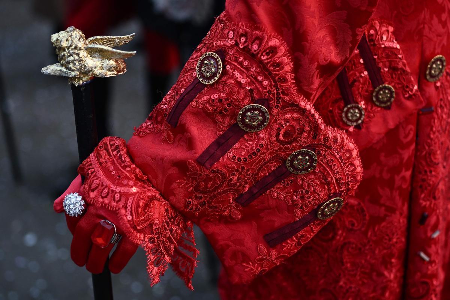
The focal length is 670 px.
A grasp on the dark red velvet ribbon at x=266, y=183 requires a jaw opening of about 14 millimeters.
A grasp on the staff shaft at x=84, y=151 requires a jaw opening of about 19 millimeters.
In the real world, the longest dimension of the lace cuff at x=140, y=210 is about 170 millimeters.
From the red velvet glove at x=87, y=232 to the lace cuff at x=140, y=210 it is 60 millimeters.
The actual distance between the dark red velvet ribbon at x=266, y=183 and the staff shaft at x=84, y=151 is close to 197 millimeters.
